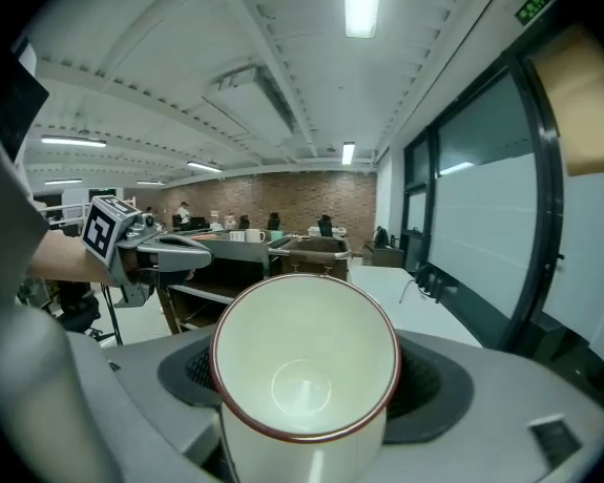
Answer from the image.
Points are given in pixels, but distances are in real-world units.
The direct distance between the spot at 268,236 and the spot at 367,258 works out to 6.0 feet.
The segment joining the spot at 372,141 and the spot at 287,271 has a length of 11.8 feet.
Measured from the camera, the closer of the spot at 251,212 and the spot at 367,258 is the spot at 367,258.
